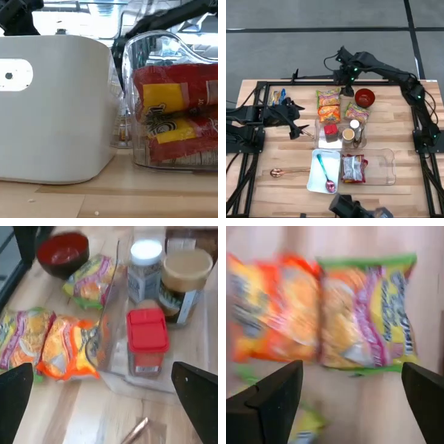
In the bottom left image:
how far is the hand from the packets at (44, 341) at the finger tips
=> It's 0.239 meters.
